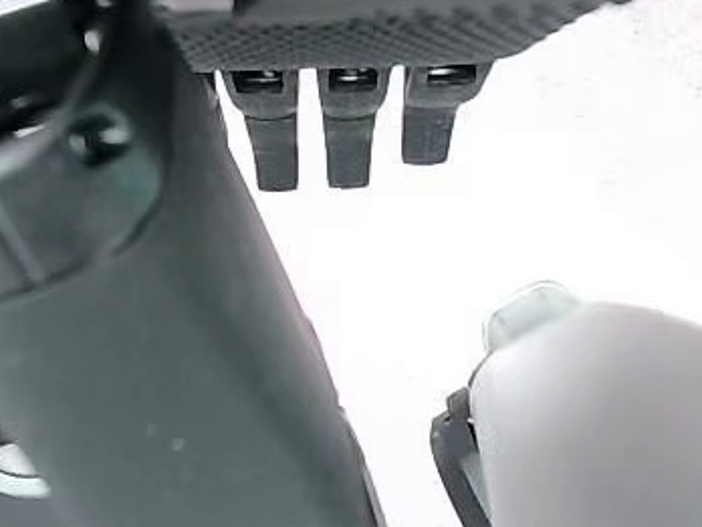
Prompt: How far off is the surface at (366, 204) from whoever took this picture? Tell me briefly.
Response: Roughly 0.562 m.

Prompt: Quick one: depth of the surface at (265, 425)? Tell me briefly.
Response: Roughly 0.065 m.

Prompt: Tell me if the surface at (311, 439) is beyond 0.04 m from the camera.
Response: yes

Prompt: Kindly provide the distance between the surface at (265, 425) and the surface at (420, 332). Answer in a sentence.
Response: My estimate is 0.482 m.

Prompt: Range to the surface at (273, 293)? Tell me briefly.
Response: 0.066 m from the camera.

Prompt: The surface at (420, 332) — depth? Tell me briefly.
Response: Around 0.540 m.

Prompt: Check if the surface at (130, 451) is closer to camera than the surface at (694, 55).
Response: yes

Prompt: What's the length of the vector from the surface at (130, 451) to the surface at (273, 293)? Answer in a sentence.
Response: I'd say 0.022 m.

